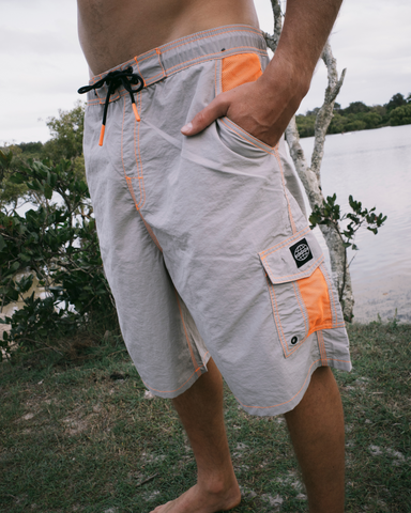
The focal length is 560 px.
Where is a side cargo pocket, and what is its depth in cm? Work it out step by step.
Pixel: (300, 290)
Opposite edges: (292, 235), (303, 342)
Apparent size = sqrt((303 - 292)**2 + (342 - 235)**2) = 108 px
Physical size ~ 15.6 cm
Depth = focal length * physical size / apparent size = 560 * 15.6 / 108 = 80.9 cm
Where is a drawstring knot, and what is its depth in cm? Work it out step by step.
Pixel: (115, 84)
Opposite edges: (99, 144), (132, 67)
Apparent size = sqrt((132 - 99)**2 + (144 - 67)**2) = 84 px
Physical size ~ 12.9 cm
Depth = focal length * physical size / apparent size = 560 * 12.9 / 84 = 86.0 cm
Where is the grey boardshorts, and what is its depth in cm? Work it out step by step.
Pixel: (207, 233)
Opposite edges: (152, 50), (264, 413)
Apparent size = sqrt((264 - 152)**2 + (413 - 50)**2) = 380 px
Physical size ~ 56.1 cm
Depth = focal length * physical size / apparent size = 560 * 56.1 / 380 = 82.7 cm
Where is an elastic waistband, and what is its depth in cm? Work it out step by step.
Pixel: (185, 55)
Opposite edges: (89, 93), (260, 31)
Apparent size = sqrt((260 - 89)**2 + (93 - 31)**2) = 182 px
Physical size ~ 27.1 cm
Depth = focal length * physical size / apparent size = 560 * 27.1 / 182 = 83.4 cm
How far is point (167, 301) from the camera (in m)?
0.95
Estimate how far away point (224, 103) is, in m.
0.78
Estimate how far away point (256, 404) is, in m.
0.83
